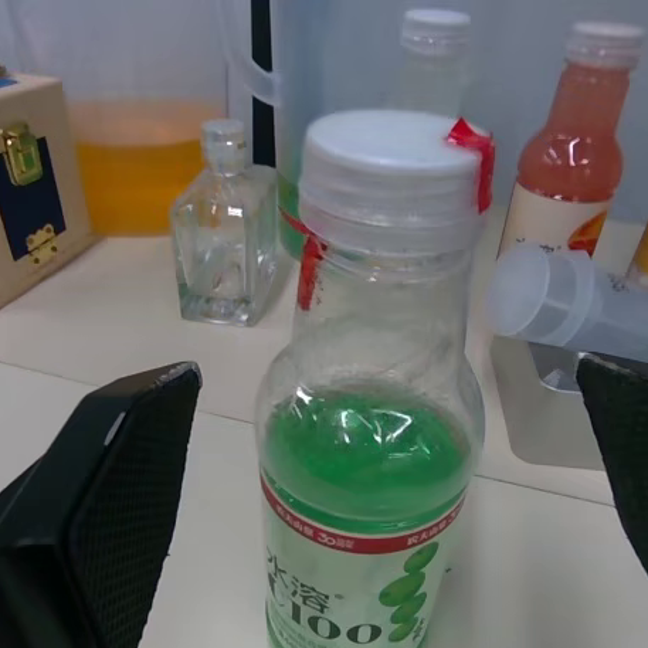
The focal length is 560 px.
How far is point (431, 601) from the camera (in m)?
0.182
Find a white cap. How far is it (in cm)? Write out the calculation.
Location: (386, 187)
Opposite edges: (299, 182), (478, 182)
Apparent size = 478 − 299 = 179 px
Actual size ≈ 3.5 cm
Depth = focal length × actual size ÷ apparent size = 560 × 3.5 ÷ 179 = 10.9 cm
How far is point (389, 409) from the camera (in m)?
0.134
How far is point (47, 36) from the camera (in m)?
0.397
